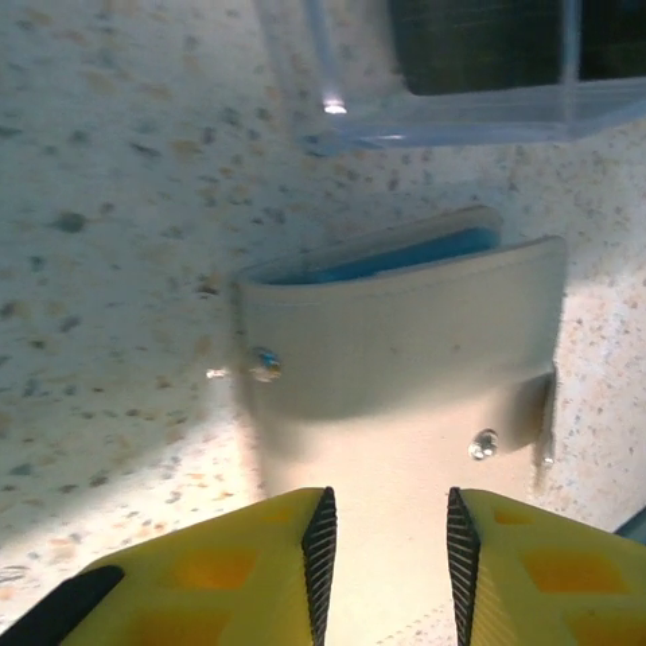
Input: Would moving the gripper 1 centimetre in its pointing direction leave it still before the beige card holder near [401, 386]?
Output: yes
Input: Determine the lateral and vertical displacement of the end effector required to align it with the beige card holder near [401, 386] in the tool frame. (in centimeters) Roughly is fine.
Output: right by 0 centimetres and up by 1 centimetre
